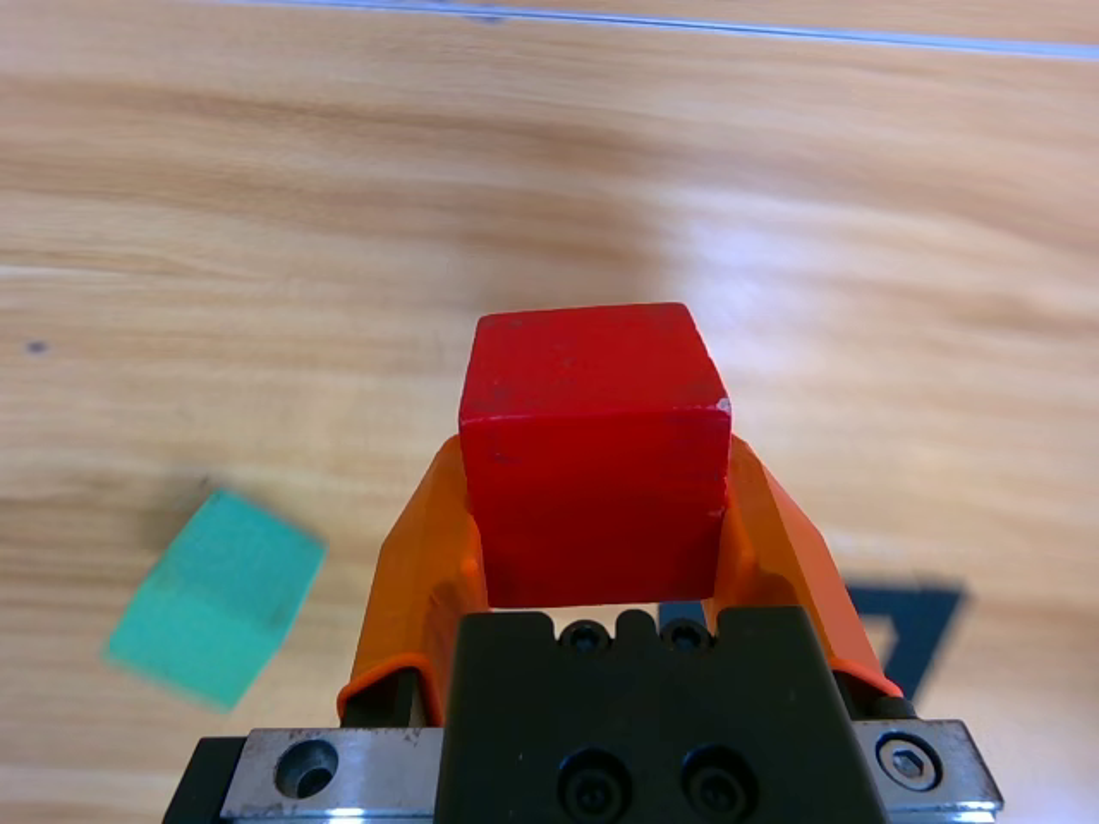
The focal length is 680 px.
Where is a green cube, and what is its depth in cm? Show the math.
Location: (217, 596)
Opposite edges: (155, 566), (284, 638)
Span in the image = sqrt((284 - 155)**2 + (638 - 566)**2) = 148 px
True span ~ 3.9 cm
Depth = focal length * true span / span in the image = 680 * 3.9 / 148 = 17.9 cm
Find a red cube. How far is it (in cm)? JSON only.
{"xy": [593, 445], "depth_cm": 10.5}
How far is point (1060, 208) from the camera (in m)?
0.164
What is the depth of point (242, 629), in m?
0.184
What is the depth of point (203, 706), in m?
0.259
